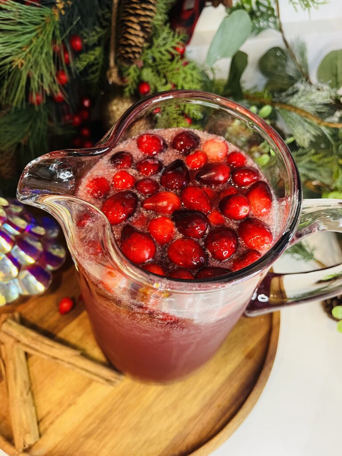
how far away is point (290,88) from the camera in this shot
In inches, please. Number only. 19.9
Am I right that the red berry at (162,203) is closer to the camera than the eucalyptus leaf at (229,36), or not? Yes.
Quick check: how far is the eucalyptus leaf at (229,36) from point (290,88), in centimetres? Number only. 7.2
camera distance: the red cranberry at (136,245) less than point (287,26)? Yes.
